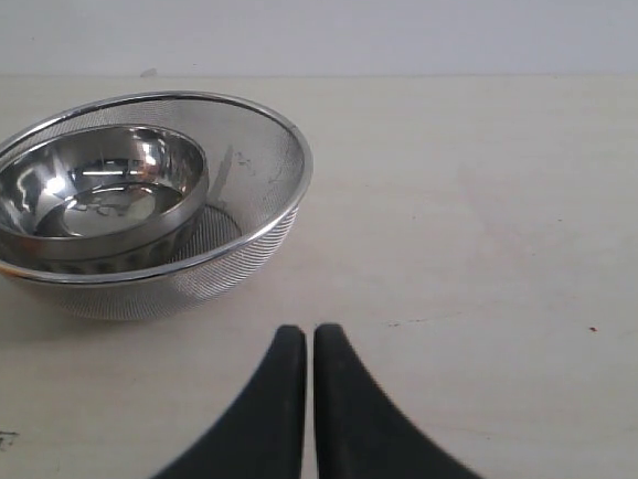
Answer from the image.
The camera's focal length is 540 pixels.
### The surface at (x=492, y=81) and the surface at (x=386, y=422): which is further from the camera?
The surface at (x=492, y=81).

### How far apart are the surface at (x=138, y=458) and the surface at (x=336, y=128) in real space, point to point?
36.7cm.

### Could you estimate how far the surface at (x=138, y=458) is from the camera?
28.2cm.

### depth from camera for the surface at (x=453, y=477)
6.6cm.

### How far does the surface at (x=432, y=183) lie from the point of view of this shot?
47.1cm.

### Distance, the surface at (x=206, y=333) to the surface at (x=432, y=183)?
23.7cm.

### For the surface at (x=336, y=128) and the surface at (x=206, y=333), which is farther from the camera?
The surface at (x=336, y=128).

